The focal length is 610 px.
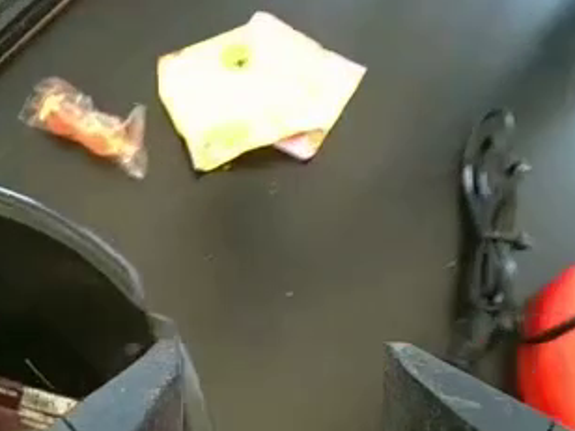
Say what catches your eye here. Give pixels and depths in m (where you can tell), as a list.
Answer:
- small orange candy (88, 118): 0.334 m
- dark cable (493, 206)
- yellow candy (260, 90): 0.357 m

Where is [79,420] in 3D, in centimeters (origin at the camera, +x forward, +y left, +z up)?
(6.9, 2.5, -2.5)

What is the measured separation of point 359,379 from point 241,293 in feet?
0.24

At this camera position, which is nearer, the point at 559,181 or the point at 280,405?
the point at 280,405

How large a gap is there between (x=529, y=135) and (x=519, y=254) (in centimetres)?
9.1

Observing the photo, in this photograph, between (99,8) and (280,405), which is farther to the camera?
(99,8)

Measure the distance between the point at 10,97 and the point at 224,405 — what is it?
0.698ft

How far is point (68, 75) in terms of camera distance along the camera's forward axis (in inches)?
13.93

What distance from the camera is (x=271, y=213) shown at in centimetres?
33.9

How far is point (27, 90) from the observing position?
342mm

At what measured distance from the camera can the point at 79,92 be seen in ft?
1.15

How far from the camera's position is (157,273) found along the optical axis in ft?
1.00

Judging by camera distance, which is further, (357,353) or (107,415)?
(357,353)

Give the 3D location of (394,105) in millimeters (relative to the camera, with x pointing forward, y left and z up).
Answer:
(399, -66, 68)

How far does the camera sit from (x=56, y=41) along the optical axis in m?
0.36

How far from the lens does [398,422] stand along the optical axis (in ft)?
0.31

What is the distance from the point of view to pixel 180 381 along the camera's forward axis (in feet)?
0.30

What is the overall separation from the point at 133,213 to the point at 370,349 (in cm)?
14.3
